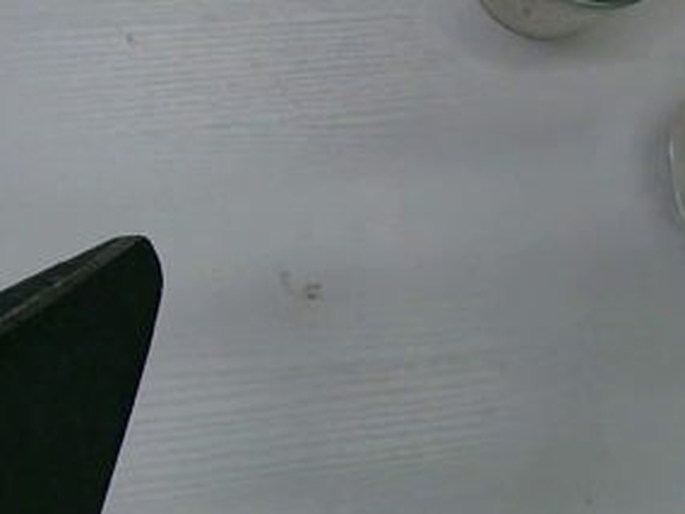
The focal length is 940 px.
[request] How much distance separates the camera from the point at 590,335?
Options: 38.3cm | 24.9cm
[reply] 38.3cm
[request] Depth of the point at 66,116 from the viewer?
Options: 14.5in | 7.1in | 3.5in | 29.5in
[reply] 14.5in
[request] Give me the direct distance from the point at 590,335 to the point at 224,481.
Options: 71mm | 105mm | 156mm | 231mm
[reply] 156mm
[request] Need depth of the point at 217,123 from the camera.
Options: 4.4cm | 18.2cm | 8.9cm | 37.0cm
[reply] 37.0cm
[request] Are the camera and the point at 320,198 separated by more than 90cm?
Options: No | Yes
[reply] No
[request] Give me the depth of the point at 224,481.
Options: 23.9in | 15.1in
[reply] 15.1in
